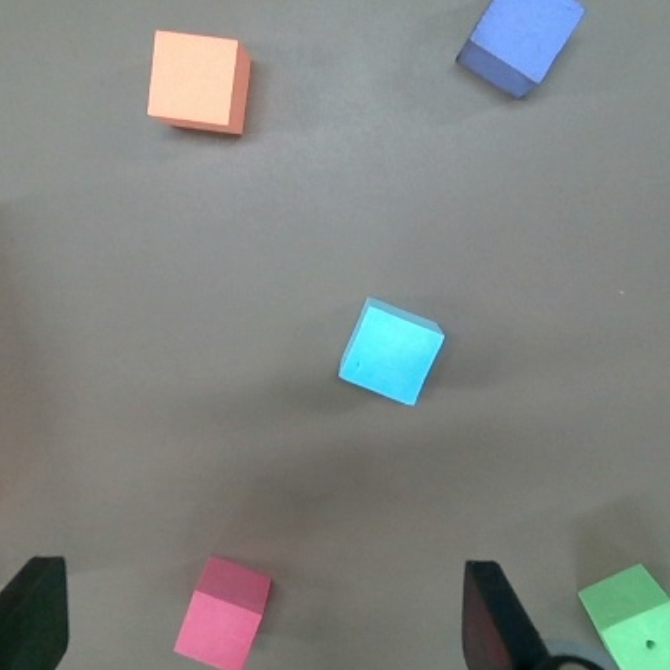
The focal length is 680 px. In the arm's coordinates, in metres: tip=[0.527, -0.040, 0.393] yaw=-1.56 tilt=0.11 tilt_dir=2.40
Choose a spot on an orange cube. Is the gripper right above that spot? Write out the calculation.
Orange cube: at (198, 72)
Spot straight below the gripper: (335, 314)
Gap right in the image: about -0.092 m
Gap up in the image: about 0.185 m
Image right, in the arm's axes = (cos(yaw), sin(yaw)) = (cos(-1.56), sin(-1.56)) = (0.011, -1.000)
Image up, in the arm's axes = (-sin(yaw), cos(yaw)) = (1.000, 0.011)
Move = gap right * image right + gap up * image up = -0.092 * (0.011, -1.000) + 0.185 * (1.000, 0.011) = (0.184, 0.094) m
Goal = tip + move = (0.527, -0.040) + (0.184, 0.094) = (0.711, 0.054) m
Distance to move = sqrt(0.184^2 + 0.094^2) = 0.207 m
Lined up (within 0.02 m)? 0.207 >= 0.02, so no
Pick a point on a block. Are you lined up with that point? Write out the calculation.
Block: at (526, 23)
Spot straight below the gripper: (335, 314)
Gap right in the image: about 0.137 m
Gap up in the image: about 0.211 m
Image right, in the arm's axes = (cos(yaw), sin(yaw)) = (cos(-1.56), sin(-1.56)) = (0.011, -1.000)
Image up, in the arm's axes = (-sin(yaw), cos(yaw)) = (1.000, 0.011)
Move = gap right * image right + gap up * image up = 0.137 * (0.011, -1.000) + 0.211 * (1.000, 0.011) = (0.213, -0.135) m
Goal = tip + move = (0.527, -0.040) + (0.213, -0.135) = (0.740, -0.175) m
Distance to move = sqrt(0.213^2 + (-0.135)^2) = 0.252 m
Lined up (within 0.02 m)? 0.252 >= 0.02, so no
